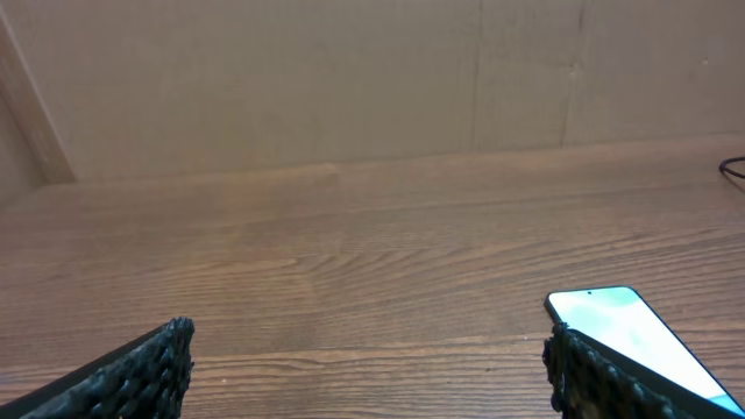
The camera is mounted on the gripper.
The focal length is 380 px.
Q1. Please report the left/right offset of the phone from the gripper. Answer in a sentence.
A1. To line the gripper up with the phone, it needs to move 7 inches to the right.

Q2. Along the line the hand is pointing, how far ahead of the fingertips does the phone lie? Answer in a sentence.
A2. Along the tool axis, the phone sits beyond the tool tip by 6 inches.

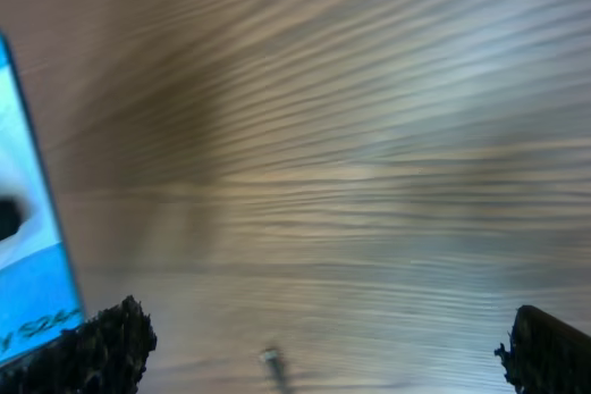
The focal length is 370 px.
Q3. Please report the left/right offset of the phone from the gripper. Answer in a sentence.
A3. To line the gripper up with the phone, it needs to move 5 inches to the left.

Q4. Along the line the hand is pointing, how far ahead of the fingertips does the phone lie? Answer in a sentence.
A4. Along the tool axis, the phone sits beyond the tool tip by 2 inches.

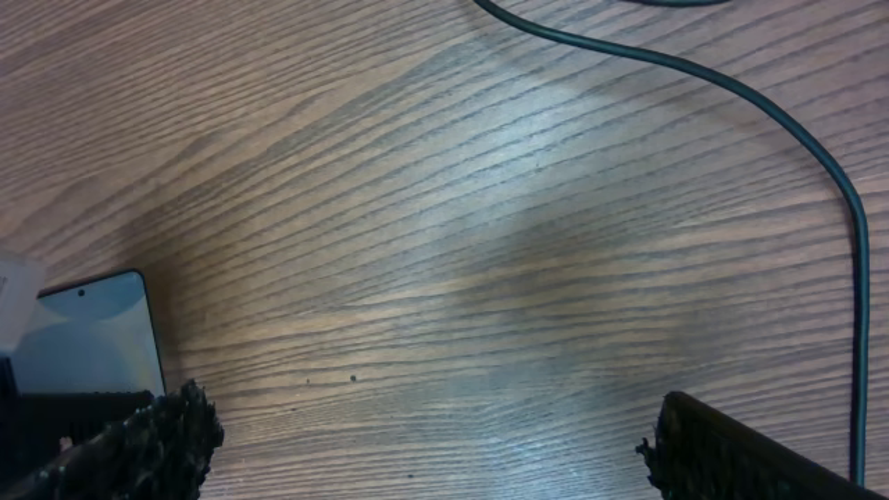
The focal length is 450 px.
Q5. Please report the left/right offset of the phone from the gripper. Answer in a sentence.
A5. To line the gripper up with the phone, it needs to move 8 inches to the left.

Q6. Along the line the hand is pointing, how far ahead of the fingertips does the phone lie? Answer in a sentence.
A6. Along the tool axis, the phone sits beyond the tool tip by 5 inches.

